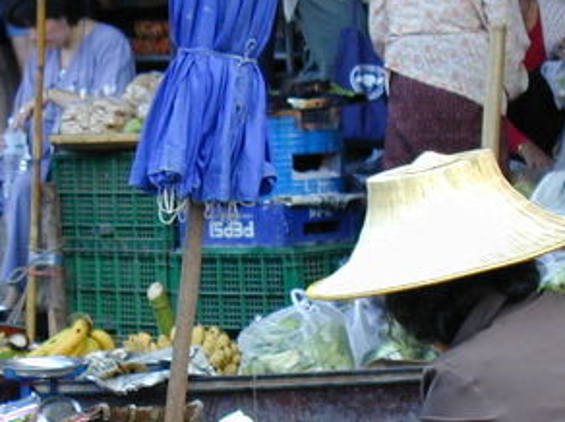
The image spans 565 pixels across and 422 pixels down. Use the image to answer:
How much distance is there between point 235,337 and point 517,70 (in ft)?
7.35

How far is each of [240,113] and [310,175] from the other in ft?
19.7

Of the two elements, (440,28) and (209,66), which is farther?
(440,28)

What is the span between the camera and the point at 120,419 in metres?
11.0

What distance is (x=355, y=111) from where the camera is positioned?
53.1 ft

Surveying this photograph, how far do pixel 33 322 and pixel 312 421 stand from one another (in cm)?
391

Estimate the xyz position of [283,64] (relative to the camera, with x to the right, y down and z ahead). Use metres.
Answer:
(0.00, -0.77, 20.50)

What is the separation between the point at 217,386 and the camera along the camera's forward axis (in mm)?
13409

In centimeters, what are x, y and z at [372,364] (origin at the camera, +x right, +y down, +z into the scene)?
(33, 57, 1431)

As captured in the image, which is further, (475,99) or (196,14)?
(475,99)

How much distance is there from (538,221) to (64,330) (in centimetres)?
845

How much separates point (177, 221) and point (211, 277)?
1.51 ft

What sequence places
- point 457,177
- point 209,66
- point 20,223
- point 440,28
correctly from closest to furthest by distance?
point 457,177
point 209,66
point 440,28
point 20,223

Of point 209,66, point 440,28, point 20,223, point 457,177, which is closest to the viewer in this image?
point 457,177

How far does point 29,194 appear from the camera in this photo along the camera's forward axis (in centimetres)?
1756

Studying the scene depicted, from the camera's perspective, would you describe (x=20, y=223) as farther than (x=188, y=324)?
Yes

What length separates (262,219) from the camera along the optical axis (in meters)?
15.9

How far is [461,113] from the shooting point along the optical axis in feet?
47.8

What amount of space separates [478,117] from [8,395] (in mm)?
2078

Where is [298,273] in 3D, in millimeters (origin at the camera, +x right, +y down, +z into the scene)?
(68, 260, 15949)

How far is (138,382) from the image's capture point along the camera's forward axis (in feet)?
44.1

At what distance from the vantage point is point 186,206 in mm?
10758

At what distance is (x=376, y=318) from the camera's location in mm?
14795
